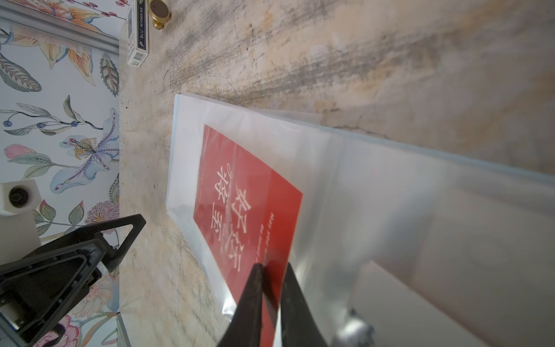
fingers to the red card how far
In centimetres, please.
3.2 cm

